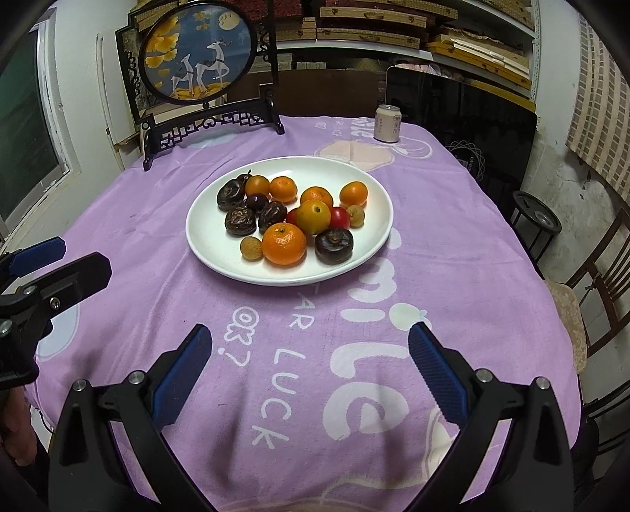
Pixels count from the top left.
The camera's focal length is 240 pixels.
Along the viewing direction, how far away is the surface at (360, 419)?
15.2 cm
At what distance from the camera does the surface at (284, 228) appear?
24.2 cm
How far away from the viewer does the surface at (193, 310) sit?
22.2 cm
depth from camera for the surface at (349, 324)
21.1 cm
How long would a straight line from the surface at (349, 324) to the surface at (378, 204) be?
16.2 cm
